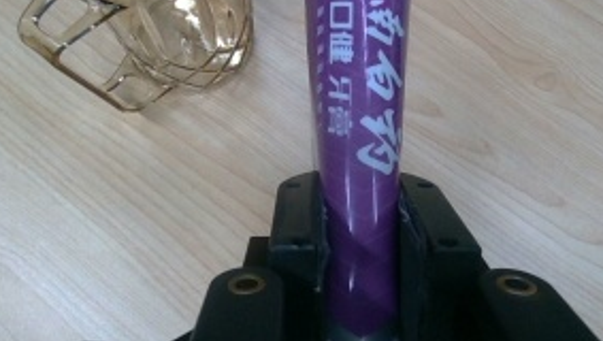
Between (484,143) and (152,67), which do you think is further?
(484,143)

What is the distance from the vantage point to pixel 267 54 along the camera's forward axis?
0.904 feet

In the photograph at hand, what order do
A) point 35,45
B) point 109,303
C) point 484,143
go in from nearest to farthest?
point 35,45 → point 109,303 → point 484,143

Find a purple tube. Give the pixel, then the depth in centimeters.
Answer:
[359, 96], 7.9 centimeters

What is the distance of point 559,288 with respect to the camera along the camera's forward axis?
0.243 metres

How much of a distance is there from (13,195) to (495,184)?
0.262 meters

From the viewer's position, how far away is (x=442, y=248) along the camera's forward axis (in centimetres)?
7.0

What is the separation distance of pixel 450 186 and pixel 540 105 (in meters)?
0.076

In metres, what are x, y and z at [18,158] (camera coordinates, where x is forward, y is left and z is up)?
(0.253, 0.154, 0.006)

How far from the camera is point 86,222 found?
0.802 ft

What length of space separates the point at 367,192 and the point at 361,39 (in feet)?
0.085

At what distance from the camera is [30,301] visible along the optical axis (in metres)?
0.233

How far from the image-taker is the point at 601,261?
0.814 ft

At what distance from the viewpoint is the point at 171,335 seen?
230 mm

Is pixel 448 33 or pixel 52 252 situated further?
pixel 448 33

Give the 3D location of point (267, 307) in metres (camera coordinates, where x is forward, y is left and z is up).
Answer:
(0.064, 0.005, -0.019)

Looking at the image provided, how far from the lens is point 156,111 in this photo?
10.37 inches

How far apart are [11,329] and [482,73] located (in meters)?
0.291
